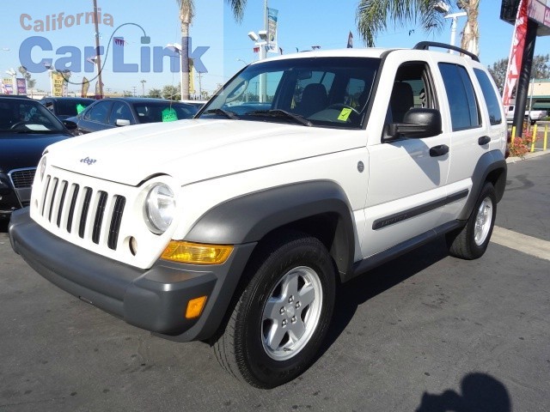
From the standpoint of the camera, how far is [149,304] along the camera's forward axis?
81.6 inches

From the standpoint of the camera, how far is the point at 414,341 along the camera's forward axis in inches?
126

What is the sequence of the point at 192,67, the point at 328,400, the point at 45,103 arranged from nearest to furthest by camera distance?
the point at 328,400 → the point at 45,103 → the point at 192,67

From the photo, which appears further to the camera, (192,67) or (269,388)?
(192,67)

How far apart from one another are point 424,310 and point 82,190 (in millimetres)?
2642

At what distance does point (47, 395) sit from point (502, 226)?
231 inches

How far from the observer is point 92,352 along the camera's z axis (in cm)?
295

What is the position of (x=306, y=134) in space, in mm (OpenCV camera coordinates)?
(192, -439, 2895)

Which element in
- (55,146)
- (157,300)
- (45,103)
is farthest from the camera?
(45,103)

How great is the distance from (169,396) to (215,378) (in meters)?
0.29

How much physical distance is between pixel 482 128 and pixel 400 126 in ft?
5.74

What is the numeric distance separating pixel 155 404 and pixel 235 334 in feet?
2.02

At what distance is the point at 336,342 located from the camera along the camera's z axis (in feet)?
10.4

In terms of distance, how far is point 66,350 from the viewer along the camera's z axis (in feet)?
9.70

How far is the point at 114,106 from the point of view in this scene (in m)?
8.23

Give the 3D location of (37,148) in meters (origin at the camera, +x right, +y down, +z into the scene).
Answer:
(-2.60, -0.63, 5.18)

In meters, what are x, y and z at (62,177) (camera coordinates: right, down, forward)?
(-1.25, -0.17, 2.79)

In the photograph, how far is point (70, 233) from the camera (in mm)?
2641

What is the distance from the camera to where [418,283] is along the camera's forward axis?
13.9 ft

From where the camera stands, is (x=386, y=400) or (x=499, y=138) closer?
(x=386, y=400)

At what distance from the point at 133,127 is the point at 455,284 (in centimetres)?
305

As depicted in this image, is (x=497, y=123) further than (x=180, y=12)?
No

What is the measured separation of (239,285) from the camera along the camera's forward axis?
232 cm
